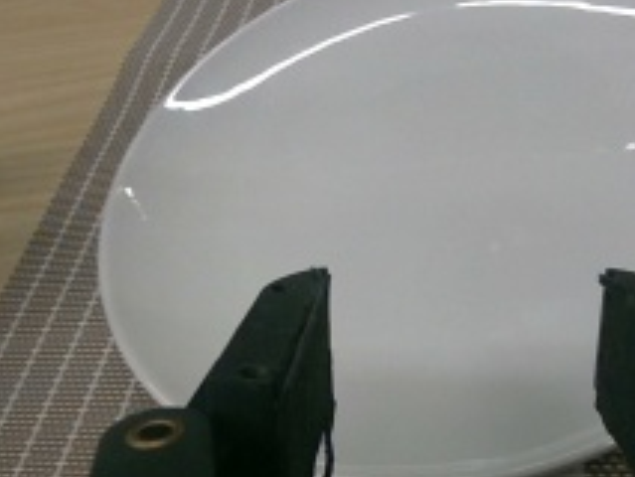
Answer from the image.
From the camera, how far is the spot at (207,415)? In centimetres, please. The distance from the camera to the spot at (207,415) is 7.1 centimetres.
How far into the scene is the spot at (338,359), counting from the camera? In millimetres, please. From the lens, the spot at (338,359) is about 169 millimetres away.
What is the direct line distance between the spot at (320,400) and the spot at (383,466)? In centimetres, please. The estimated distance from the spot at (383,466) to the spot at (320,400) is 5.7 centimetres.
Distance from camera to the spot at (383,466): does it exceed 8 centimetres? Yes.
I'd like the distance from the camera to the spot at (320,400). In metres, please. Relative to the camera, the spot at (320,400) sits at a depth of 0.086 metres.
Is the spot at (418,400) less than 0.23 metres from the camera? Yes.
